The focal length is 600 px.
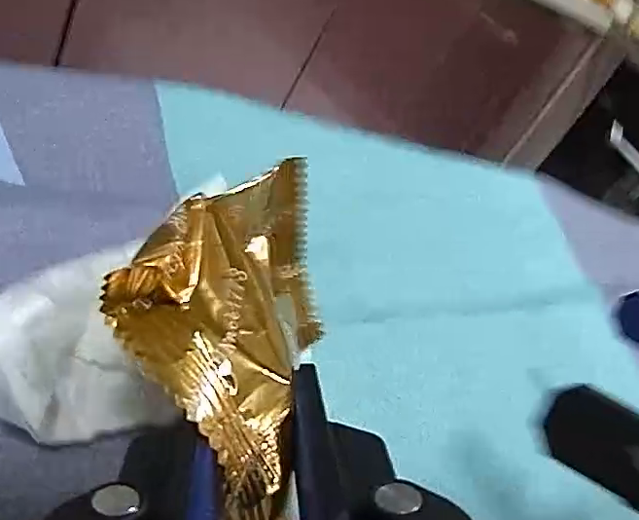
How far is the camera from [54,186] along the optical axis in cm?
18.3

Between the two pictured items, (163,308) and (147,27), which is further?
(147,27)

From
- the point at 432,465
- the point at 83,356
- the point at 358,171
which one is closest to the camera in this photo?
the point at 83,356

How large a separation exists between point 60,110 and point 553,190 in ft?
1.022

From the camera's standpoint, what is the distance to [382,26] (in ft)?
2.522

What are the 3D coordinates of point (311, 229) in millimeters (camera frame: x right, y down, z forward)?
(-3, -12, 235)

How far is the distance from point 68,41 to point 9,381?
16.88 inches

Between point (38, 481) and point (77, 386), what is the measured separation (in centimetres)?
2.6

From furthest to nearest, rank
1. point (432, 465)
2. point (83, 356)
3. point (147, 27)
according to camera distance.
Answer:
point (147, 27) → point (432, 465) → point (83, 356)

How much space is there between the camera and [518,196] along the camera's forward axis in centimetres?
34.7

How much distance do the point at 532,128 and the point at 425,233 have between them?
1.452 metres

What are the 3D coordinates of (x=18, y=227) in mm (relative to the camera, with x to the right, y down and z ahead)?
(-91, -9, 166)

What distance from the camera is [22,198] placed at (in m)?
0.173

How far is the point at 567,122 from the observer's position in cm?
150.3

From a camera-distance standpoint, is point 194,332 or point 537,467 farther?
point 537,467

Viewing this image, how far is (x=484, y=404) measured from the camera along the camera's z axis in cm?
22.0

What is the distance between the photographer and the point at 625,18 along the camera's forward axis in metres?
1.539

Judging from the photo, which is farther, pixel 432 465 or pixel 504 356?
pixel 504 356

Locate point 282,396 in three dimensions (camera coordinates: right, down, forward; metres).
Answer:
(-0.006, 0.025, 0.108)

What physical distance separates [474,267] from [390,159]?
6.9 centimetres

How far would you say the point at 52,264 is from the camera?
0.539 ft

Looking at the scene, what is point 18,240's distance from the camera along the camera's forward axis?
16.2 centimetres

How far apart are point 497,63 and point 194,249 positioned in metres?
1.155
